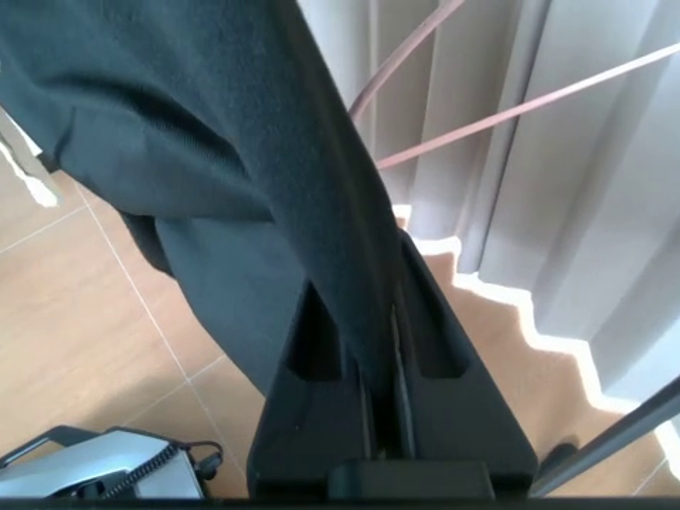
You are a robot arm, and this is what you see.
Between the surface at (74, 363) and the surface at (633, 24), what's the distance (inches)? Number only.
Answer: 52.5
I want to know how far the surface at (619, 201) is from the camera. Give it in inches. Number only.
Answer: 31.3
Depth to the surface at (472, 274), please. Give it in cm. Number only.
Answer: 125.6
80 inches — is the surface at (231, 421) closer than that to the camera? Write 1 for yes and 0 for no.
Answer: 1
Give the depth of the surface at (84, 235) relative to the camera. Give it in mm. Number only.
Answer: 1394
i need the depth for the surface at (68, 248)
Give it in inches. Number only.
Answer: 53.8
